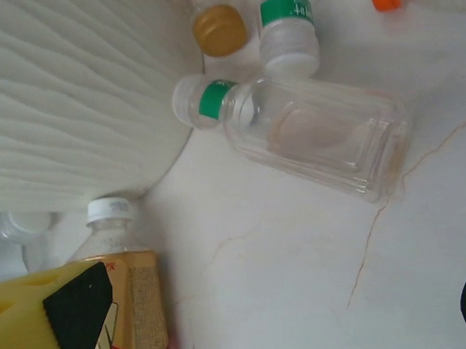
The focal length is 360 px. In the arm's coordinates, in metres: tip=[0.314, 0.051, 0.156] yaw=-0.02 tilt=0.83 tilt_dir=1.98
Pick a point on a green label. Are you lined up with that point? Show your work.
Green label: pixel (281, 6)
Spot straight below the gripper: (383, 263)
Error right in the image ~ -0.047 m
Error up in the image ~ 0.166 m
Image right, in the arm's axes = (cos(yaw), sin(yaw)) = (cos(-0.02), sin(-0.02)) = (1.000, -0.020)
Image up, in the arm's axes = (-sin(yaw), cos(yaw)) = (0.020, 1.000)
Move = error right * image right + error up * image up = -0.047 * (1.000, -0.020) + 0.166 * (0.020, 1.000) = (-0.044, 0.167) m
Goal = tip + move = (0.314, 0.051) + (-0.044, 0.167) = (0.270, 0.218) m
Length of the move = sqrt((-0.044)**2 + 0.167**2) = 0.173 m
Lined up (within 0.02 m)? 0.173 >= 0.02, so no
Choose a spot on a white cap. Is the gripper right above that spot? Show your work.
White cap: pixel (289, 45)
Spot straight below the gripper: (383, 263)
Error right in the image ~ -0.044 m
Error up in the image ~ 0.137 m
Image right, in the arm's axes = (cos(yaw), sin(yaw)) = (cos(-0.02), sin(-0.02)) = (1.000, -0.020)
Image up, in the arm's axes = (-sin(yaw), cos(yaw)) = (0.020, 1.000)
Move = error right * image right + error up * image up = -0.044 * (1.000, -0.020) + 0.137 * (0.020, 1.000) = (-0.041, 0.138) m
Goal = tip + move = (0.314, 0.051) + (-0.041, 0.138) = (0.273, 0.189) m
Length of the move = sqrt((-0.041)**2 + 0.138**2) = 0.144 m
Lined up (within 0.02 m)? 0.144 >= 0.02, so no
